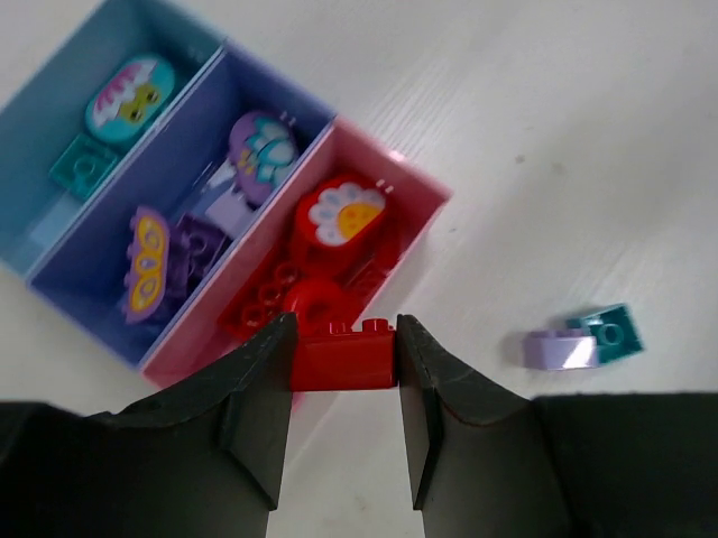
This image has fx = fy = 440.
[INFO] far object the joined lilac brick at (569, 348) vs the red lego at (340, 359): the joined lilac brick
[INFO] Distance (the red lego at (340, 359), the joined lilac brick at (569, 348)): 181mm
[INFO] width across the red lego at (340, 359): 30mm
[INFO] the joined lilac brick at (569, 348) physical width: 24mm
